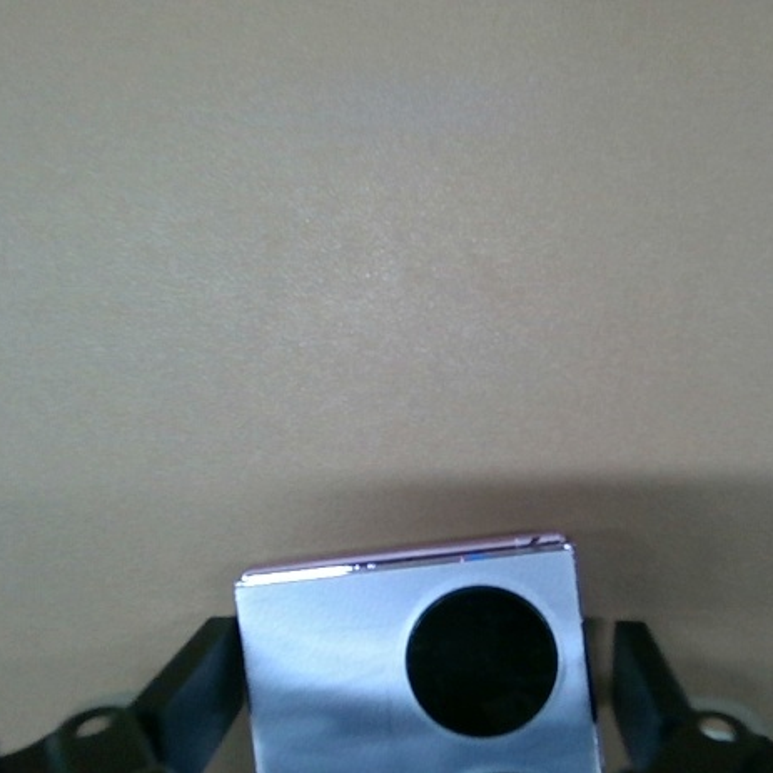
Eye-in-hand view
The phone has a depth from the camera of 131 mm.
